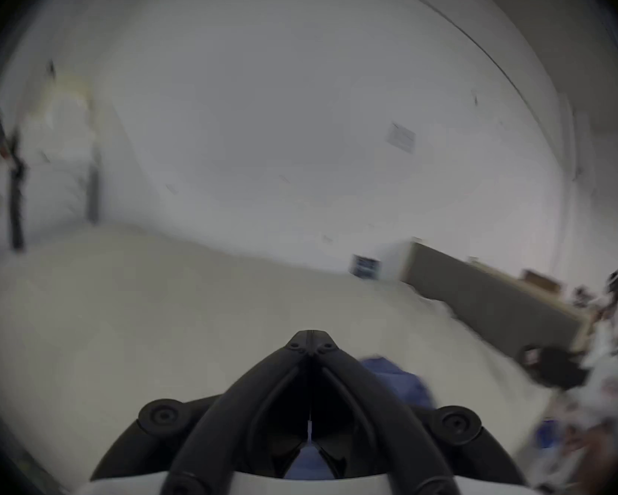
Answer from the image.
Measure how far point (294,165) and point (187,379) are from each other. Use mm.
The estimated distance from point (187,379) to point (294,165) is 1109mm.
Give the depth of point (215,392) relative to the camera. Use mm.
The z-distance from the camera to point (215,392) is 314mm.
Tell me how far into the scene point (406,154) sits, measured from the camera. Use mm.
The camera sees point (406,154) at a depth of 1247mm.
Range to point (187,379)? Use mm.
Point (187,379) lies at roughly 315mm from the camera.
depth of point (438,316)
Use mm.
From where the picture was taken, point (438,316) is about 835mm away.
